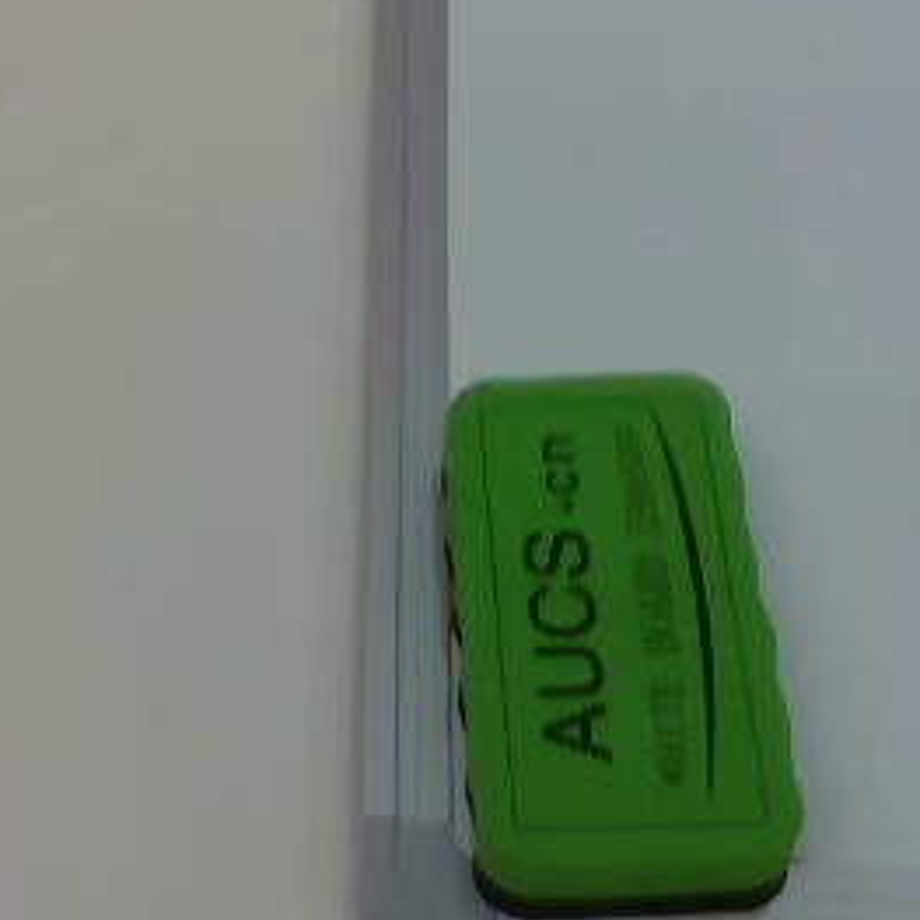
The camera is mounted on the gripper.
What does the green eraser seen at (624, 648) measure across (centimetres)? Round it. That'd be about 6 centimetres.
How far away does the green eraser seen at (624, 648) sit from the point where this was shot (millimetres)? Maybe 396 millimetres.
